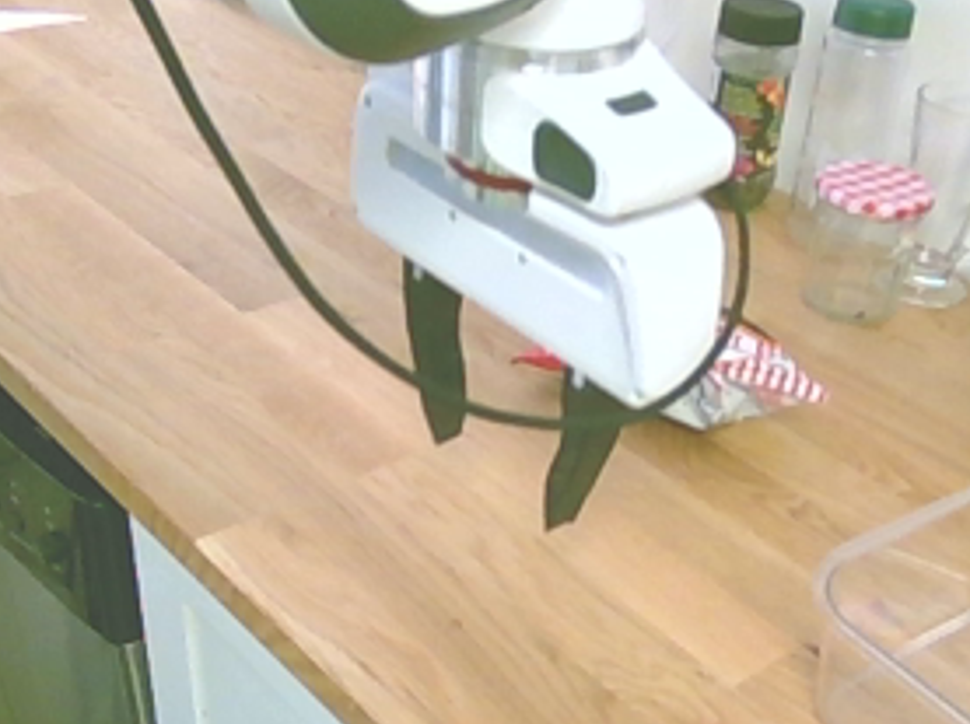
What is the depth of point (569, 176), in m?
0.49
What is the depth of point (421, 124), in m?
0.53
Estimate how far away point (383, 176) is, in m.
0.60
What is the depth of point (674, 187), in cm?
49.3
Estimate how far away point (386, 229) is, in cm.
61.6
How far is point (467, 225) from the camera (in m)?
0.57
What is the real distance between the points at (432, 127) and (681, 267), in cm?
11.1
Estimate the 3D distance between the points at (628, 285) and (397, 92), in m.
0.15
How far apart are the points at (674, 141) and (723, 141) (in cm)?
2.3
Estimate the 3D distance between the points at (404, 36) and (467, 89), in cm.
8.2
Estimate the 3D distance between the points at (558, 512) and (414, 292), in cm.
12.4
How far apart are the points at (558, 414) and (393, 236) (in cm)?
11.6
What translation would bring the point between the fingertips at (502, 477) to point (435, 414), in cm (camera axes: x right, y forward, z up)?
-3.2, 0.4, 3.1
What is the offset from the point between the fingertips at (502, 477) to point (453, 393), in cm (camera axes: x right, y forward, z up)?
-2.4, 0.5, 4.1
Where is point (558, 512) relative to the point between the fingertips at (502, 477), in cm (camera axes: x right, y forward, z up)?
2.8, -4.1, -1.8
